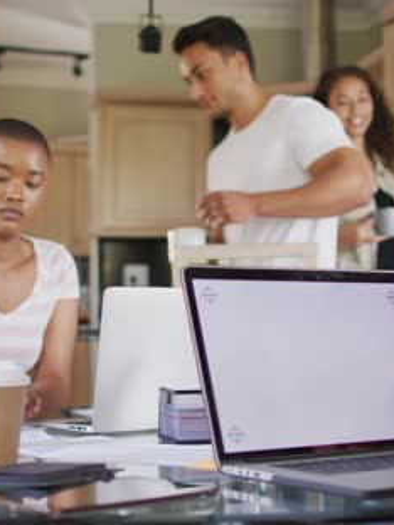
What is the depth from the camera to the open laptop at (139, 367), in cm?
159.3
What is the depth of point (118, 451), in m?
1.333
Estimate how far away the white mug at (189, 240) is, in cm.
285.0
